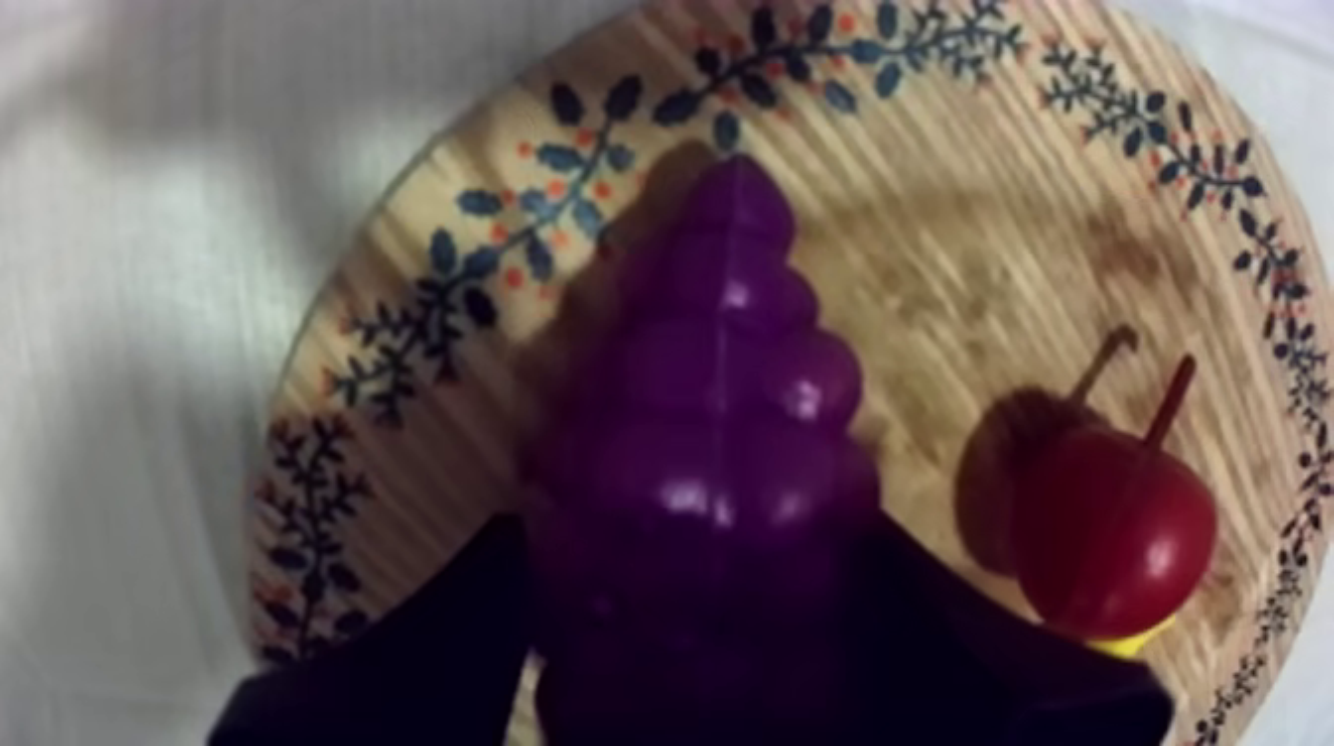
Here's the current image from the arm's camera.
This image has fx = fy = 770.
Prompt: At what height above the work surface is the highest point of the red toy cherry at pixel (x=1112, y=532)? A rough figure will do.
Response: 2 inches

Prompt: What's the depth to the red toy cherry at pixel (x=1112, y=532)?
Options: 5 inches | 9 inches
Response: 5 inches

